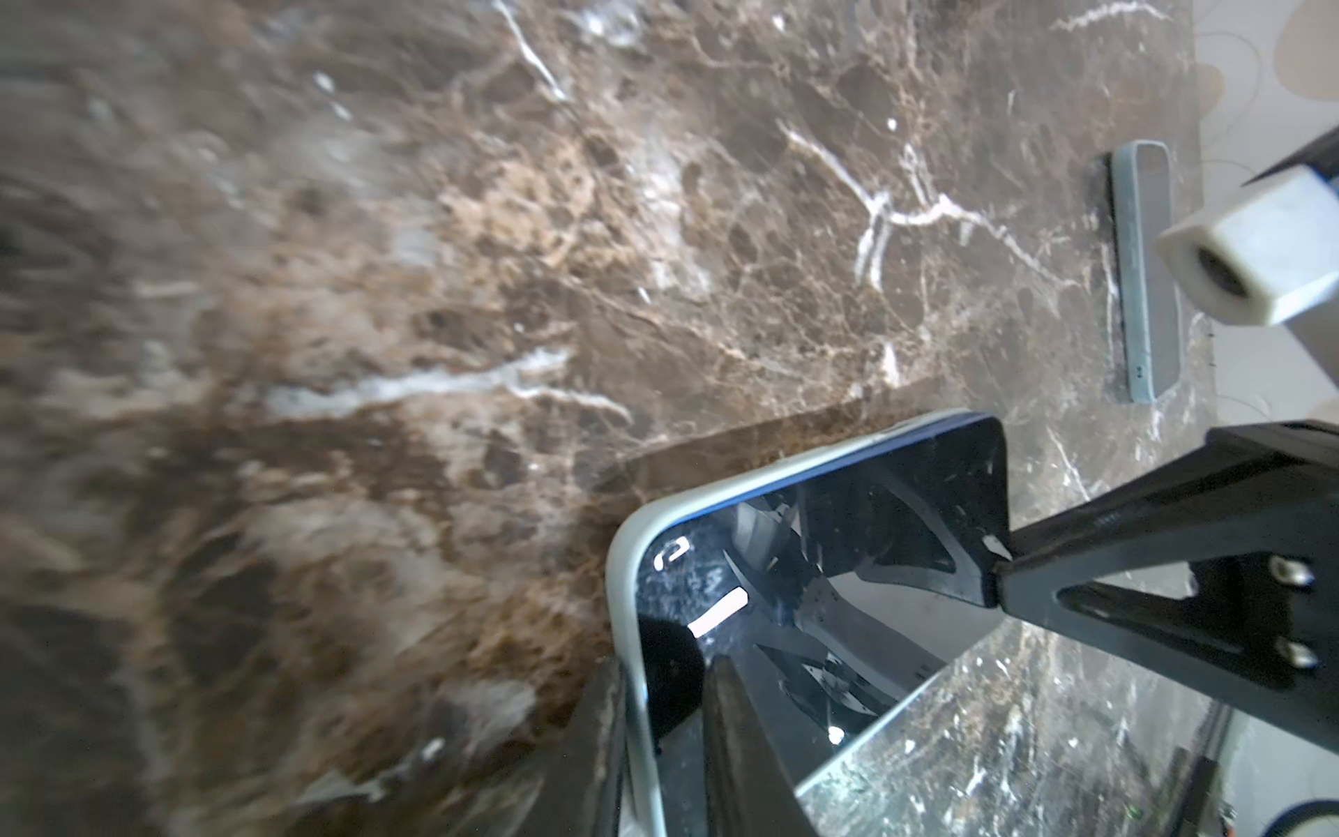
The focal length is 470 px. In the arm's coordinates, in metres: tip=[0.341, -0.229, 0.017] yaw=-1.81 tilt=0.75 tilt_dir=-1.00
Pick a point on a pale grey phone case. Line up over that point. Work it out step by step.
Pale grey phone case: at (623, 572)
Where the gripper would land: (659, 689)
Offset right in the image ≈ -0.009 m
Offset up in the image ≈ 0.024 m
Image right, in the arm's axes = (cos(yaw), sin(yaw)) = (cos(-1.81), sin(-1.81)) = (-0.237, -0.972)
Image up, in the arm's axes = (-sin(yaw), cos(yaw)) = (0.972, -0.237)
Move = offset right × image right + offset up × image up = -0.009 × (-0.237, -0.972) + 0.024 × (0.972, -0.237) = (0.025, 0.003) m
Target = tip + move = (0.341, -0.229) + (0.025, 0.003) = (0.366, -0.226) m
Distance to move = √(0.025² + 0.003²) = 0.025 m
Lined up before the move (within 0.02 m)? 0.025 ≥ 0.02, so no
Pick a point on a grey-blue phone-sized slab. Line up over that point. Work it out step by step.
Grey-blue phone-sized slab: at (1148, 276)
Where the gripper would land: (659, 689)
Offset right in the image ≈ 0.348 m
Offset up in the image ≈ 0.142 m
Image right, in the arm's axes = (cos(yaw), sin(yaw)) = (cos(-1.81), sin(-1.81)) = (-0.237, -0.972)
Image up, in the arm's axes = (-sin(yaw), cos(yaw)) = (0.972, -0.237)
Move = offset right × image right + offset up × image up = 0.348 × (-0.237, -0.972) + 0.142 × (0.972, -0.237) = (0.056, -0.372) m
Target = tip + move = (0.341, -0.229) + (0.056, -0.372) = (0.397, -0.601) m
Distance to move = √(0.056² + (-0.372)²) = 0.376 m
Lined up before the move (within 0.02 m)? 0.376 ≥ 0.02, so no
